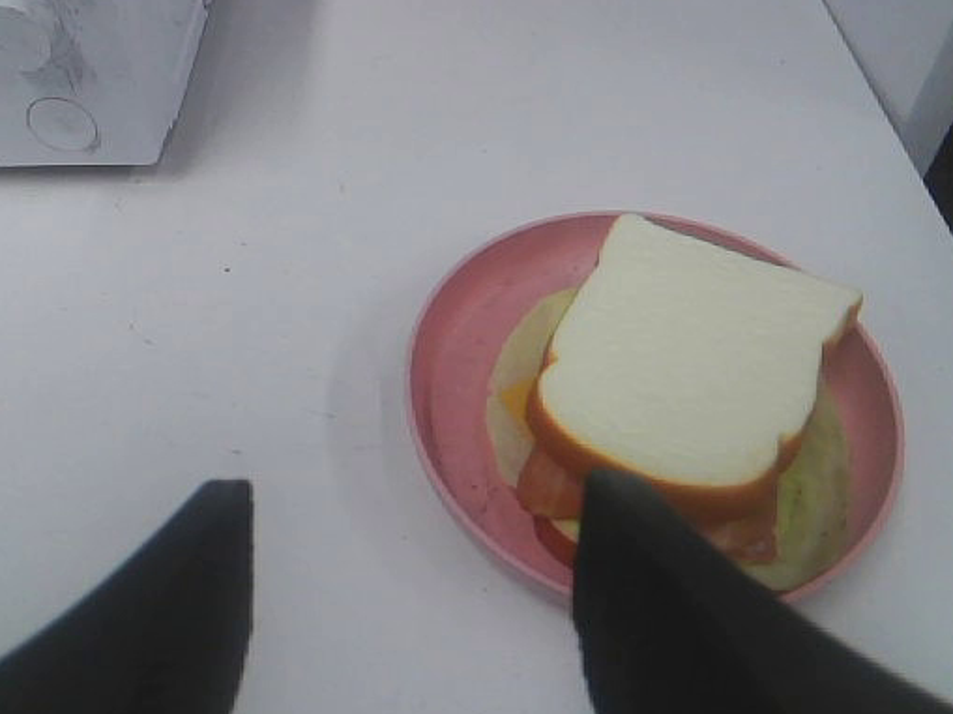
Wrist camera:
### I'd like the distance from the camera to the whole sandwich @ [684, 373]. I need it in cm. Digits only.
37.2

